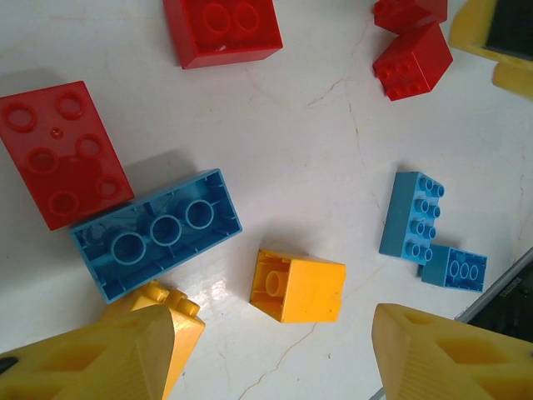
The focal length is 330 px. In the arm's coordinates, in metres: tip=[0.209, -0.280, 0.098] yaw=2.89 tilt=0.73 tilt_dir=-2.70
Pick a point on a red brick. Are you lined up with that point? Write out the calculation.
Red brick: at (62, 154)
Where the gripper would land, going straight down: (179, 270)
Error right in the image ≈ -0.049 m
Error up in the image ≈ 0.053 m
Image right, in the arm's axes = (cos(yaw), sin(yaw)) = (cos(2.89), sin(2.89)) = (-0.969, 0.249)
Image up, in the arm's axes = (-sin(yaw), cos(yaw)) = (-0.249, -0.969)
Move = error right * image right + error up * image up = -0.049 * (-0.969, 0.249) + 0.053 * (-0.249, -0.969) = (0.034, -0.064) m
New position = tip + move = (0.209, -0.280) + (0.034, -0.064) = (0.243, -0.344) m
Length of the move = sqrt(0.034^2 + (-0.064)^2) = 0.072 m
Lined up (within 0.02 m)? 0.072 >= 0.02, so no
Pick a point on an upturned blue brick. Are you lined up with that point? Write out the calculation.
Upturned blue brick: at (158, 233)
Where the gripper would land, going straight down: (179, 270)
Error right in the image ≈ -0.015 m
Error up in the image ≈ 0.021 m
Image right, in the arm's axes = (cos(yaw), sin(yaw)) = (cos(2.89), sin(2.89)) = (-0.969, 0.249)
Image up, in the arm's axes = (-sin(yaw), cos(yaw)) = (-0.249, -0.969)
Move = error right * image right + error up * image up = -0.015 * (-0.969, 0.249) + 0.021 * (-0.249, -0.969) = (0.009, -0.024) m
New position = tip + move = (0.209, -0.280) + (0.009, -0.024) = (0.218, -0.304) m
Length of the move = sqrt(0.009^2 + (-0.024)^2) = 0.026 m
Lined up (within 0.02 m)? 0.026 >= 0.02, so no
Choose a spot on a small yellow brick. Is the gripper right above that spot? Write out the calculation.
Small yellow brick: at (298, 287)
Where the gripper would land, going straight down: (179, 270)
Error right in the image ≈ 0.050 m
Error up in the image ≈ -0.009 m
Image right, in the arm's axes = (cos(yaw), sin(yaw)) = (cos(2.89), sin(2.89)) = (-0.969, 0.249)
Image up, in the arm's axes = (-sin(yaw), cos(yaw)) = (-0.249, -0.969)
Move = error right * image right + error up * image up = 0.050 * (-0.969, 0.249) + (-0.009) * (-0.249, -0.969) = (-0.046, 0.021) m
New position = tip + move = (0.209, -0.280) + (-0.046, 0.021) = (0.163, -0.259) m
Length of the move = sqrt((-0.046)^2 + 0.021^2) = 0.051 m
Lined up (within 0.02 m)? 0.051 >= 0.02, so no
